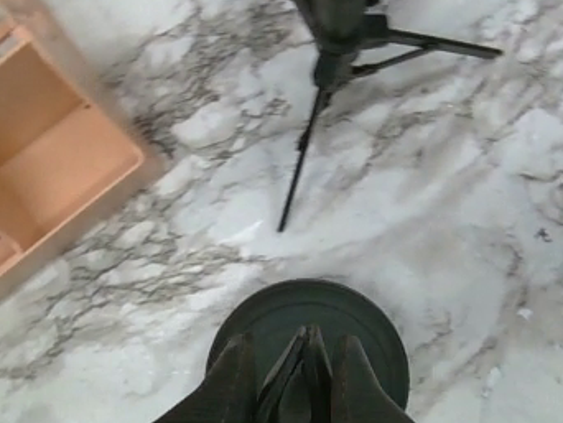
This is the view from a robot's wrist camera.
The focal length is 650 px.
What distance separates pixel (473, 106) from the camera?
approx. 36.9 centimeters

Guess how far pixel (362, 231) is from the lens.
approx. 37.3 centimeters

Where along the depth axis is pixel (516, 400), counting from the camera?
approx. 36.0 centimeters

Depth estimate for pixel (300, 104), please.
approx. 37.9 centimeters

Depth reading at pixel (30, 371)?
approx. 38.8 centimeters

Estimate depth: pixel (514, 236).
approx. 36.4 centimeters

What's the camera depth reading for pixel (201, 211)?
approx. 38.2 centimeters

